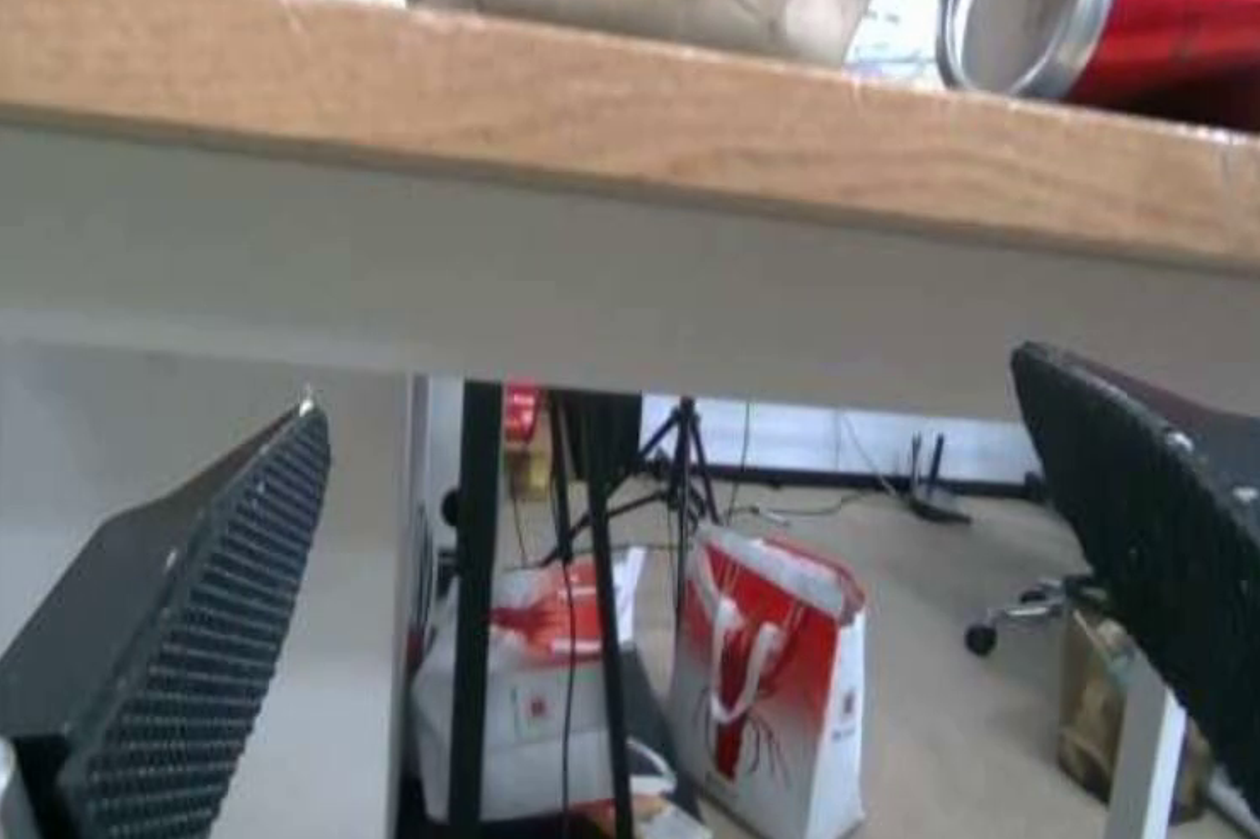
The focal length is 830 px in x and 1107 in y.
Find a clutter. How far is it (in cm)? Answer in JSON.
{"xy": [768, 684], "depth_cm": 124.3}
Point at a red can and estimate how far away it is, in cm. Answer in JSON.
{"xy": [1082, 4], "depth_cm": 20.4}
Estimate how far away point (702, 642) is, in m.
1.335
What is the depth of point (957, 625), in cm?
207.5
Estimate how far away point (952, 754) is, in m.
1.533
